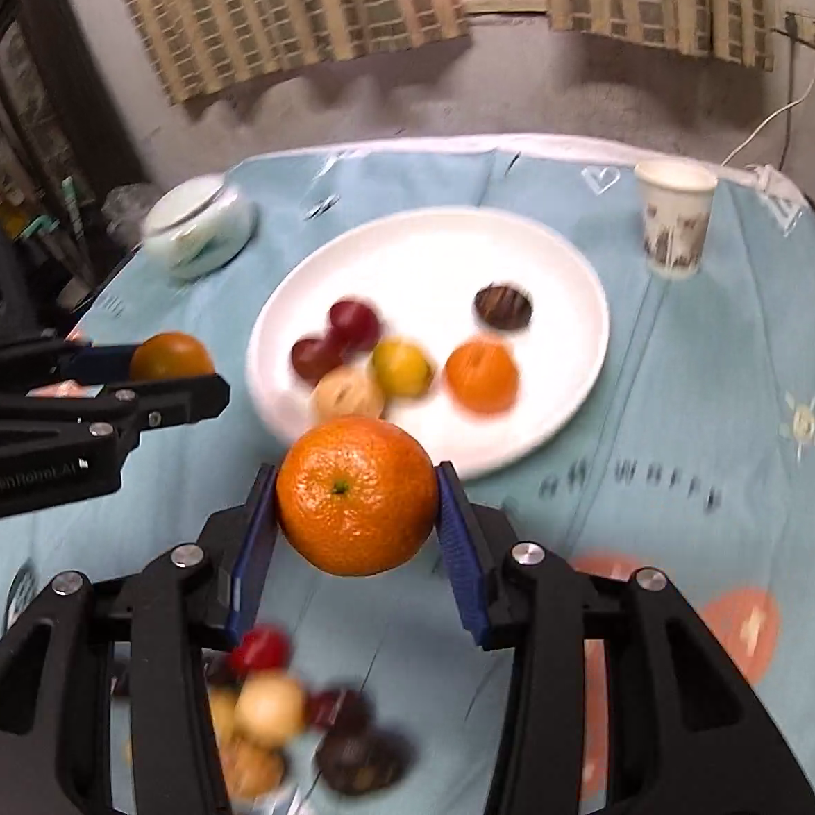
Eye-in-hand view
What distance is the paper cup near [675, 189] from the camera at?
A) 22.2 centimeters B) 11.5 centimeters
A) 22.2 centimeters

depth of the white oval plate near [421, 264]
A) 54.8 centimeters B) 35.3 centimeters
B) 35.3 centimeters

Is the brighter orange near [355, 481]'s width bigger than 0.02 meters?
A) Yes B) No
A) Yes

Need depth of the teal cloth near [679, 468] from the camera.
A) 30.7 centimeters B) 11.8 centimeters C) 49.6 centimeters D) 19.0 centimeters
D) 19.0 centimeters

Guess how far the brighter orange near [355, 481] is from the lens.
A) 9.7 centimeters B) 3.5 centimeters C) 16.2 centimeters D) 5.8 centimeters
A) 9.7 centimeters

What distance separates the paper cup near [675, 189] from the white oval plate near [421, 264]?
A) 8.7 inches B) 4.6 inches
A) 8.7 inches

